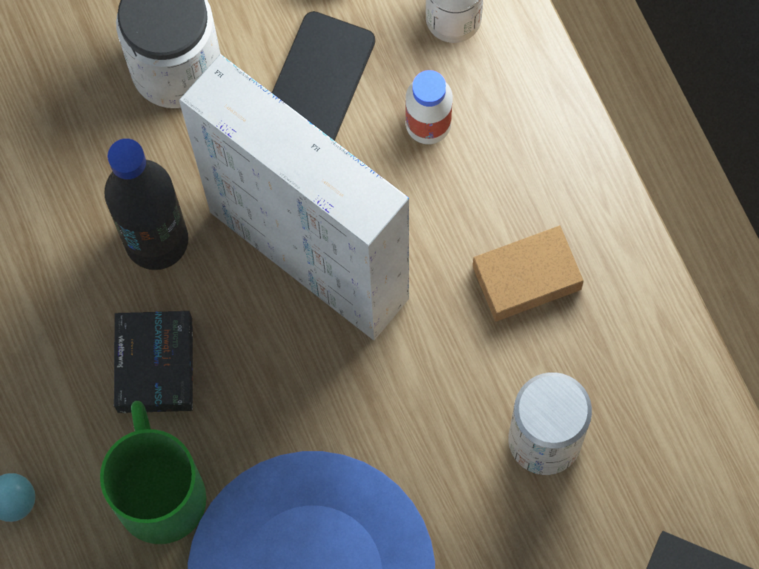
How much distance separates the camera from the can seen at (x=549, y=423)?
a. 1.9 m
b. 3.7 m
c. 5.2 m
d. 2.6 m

a. 1.9 m

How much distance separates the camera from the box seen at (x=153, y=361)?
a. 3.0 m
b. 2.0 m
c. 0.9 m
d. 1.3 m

b. 2.0 m

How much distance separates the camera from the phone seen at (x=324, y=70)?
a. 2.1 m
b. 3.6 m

a. 2.1 m

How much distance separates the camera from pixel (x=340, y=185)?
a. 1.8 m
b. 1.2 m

a. 1.8 m

